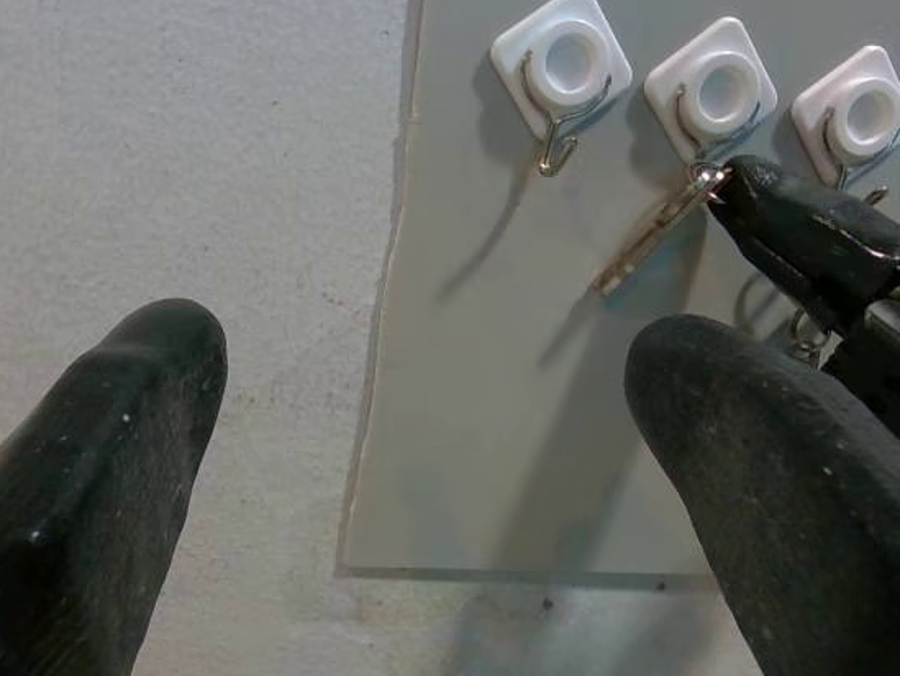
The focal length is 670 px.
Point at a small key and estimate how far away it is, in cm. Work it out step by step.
Location: (709, 176)
Edges: (603, 294), (716, 165)
Apparent size = √((716 − 603)² + (294 − 165)²) = 171 px
Real size ≈ 6.5 cm
Distance = focal length × real size ÷ apparent size = 670 × 6.5 ÷ 171 = 25.5 cm
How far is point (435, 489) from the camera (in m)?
0.273
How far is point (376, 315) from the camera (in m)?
0.254
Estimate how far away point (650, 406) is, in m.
0.097
